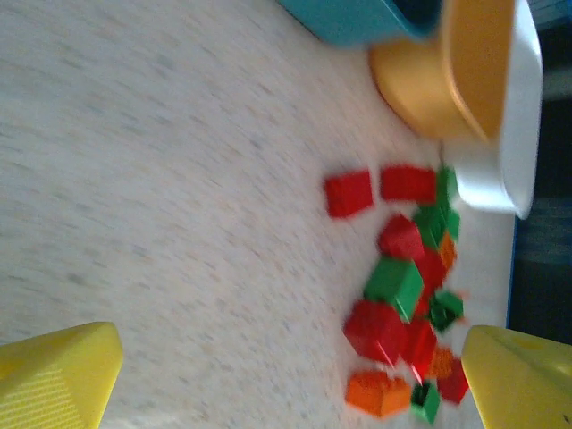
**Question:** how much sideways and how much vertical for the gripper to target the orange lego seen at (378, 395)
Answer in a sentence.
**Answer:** The sideways and vertical offset from the gripper's axis to the orange lego seen at (378, 395) is 6.6 centimeters to the right and 16.4 centimeters down.

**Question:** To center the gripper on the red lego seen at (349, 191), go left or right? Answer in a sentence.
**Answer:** Relative to the end effector, the red lego seen at (349, 191) falls on the right.

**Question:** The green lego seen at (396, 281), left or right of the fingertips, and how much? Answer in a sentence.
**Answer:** Compared with the fingertips, the green lego seen at (396, 281) sits off to the side by 8.4 centimeters to the right.

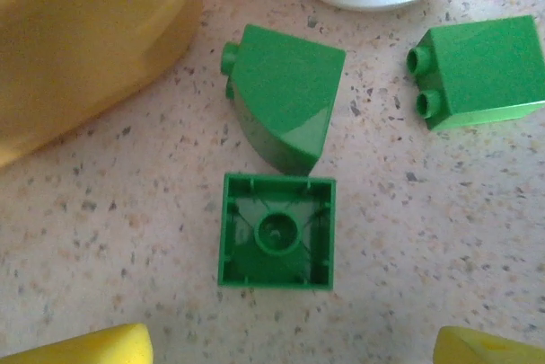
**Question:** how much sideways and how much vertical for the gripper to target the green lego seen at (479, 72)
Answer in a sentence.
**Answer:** The sideways and vertical offset from the gripper's axis to the green lego seen at (479, 72) is 6.2 centimeters to the right and 6.3 centimeters up.

